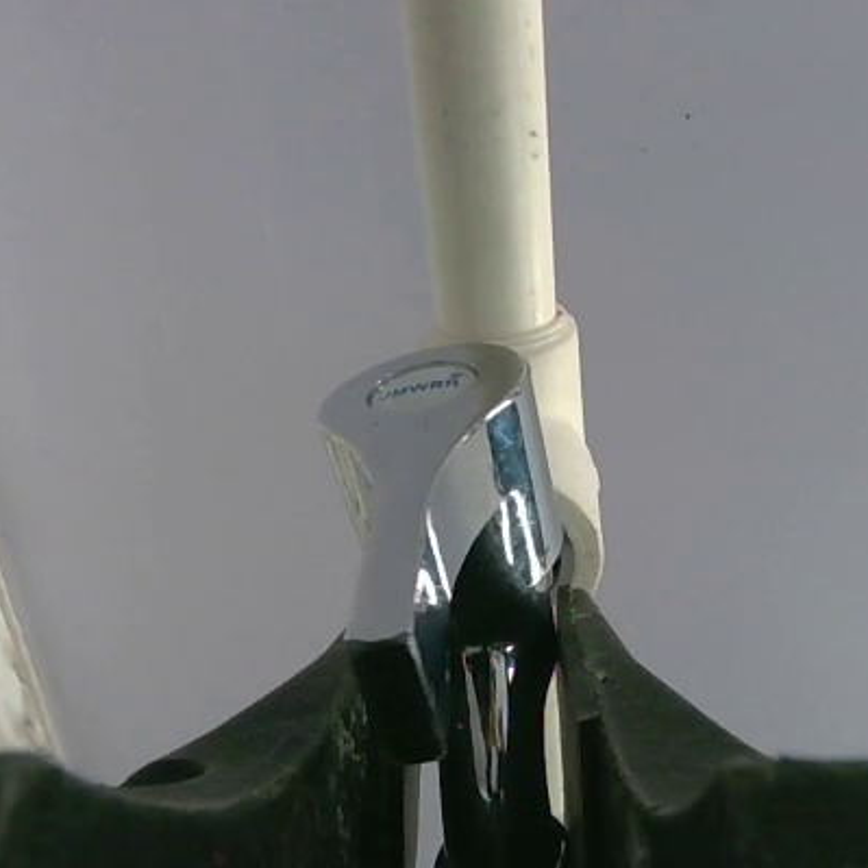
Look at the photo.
the grey metal faucet at column 464, row 529 offset left or right ... 0.2 cm left
